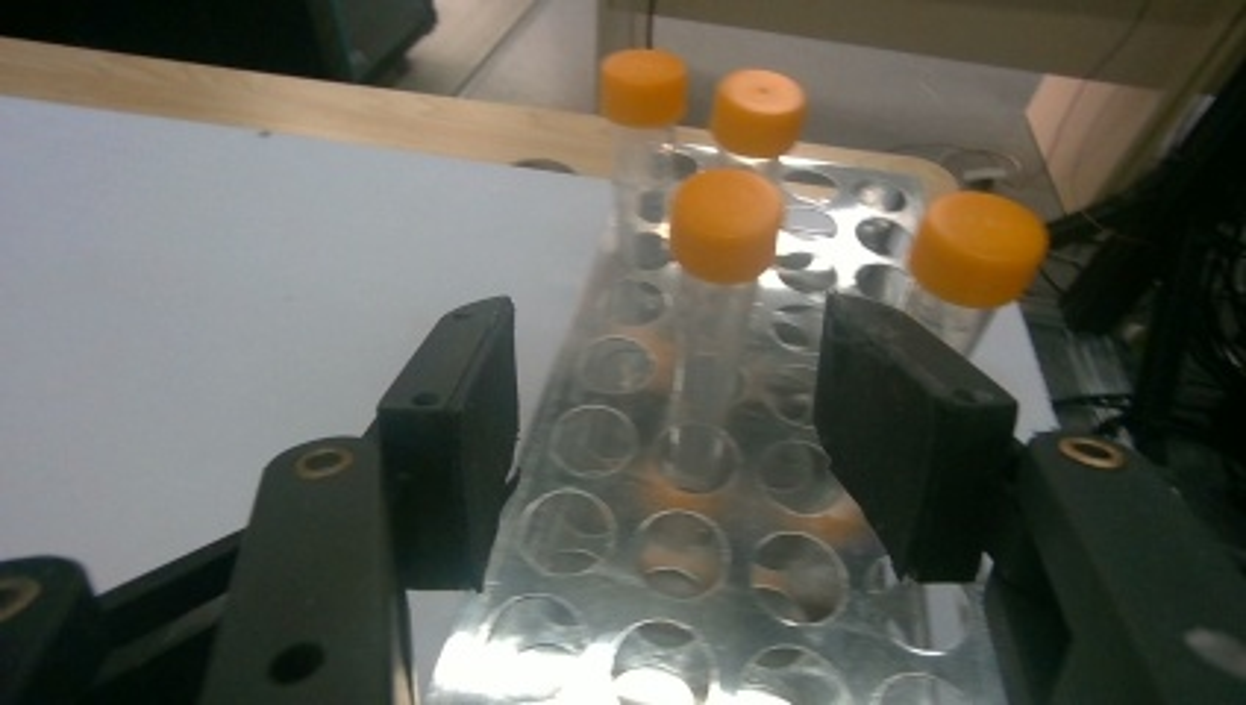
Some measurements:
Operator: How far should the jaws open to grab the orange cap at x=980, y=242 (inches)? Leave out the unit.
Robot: 0.8
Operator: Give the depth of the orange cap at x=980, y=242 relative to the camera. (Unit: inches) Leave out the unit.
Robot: 4.2
